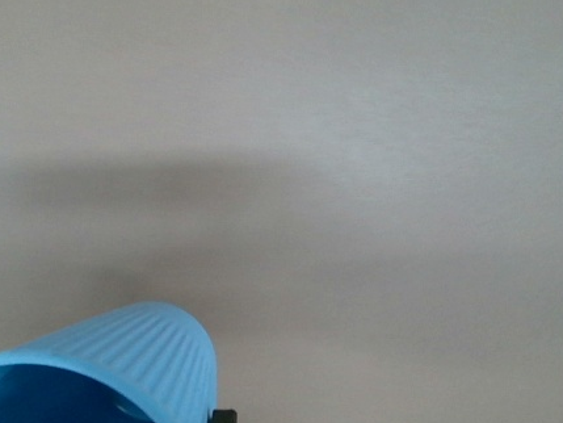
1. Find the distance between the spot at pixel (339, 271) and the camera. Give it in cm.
33.4 cm
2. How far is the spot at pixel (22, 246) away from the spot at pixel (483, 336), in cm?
31.3 cm
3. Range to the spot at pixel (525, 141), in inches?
12.9 in
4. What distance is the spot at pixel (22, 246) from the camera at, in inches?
12.8 in
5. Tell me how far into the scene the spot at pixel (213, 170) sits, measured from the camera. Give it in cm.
32.4 cm
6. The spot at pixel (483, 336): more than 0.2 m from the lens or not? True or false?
true
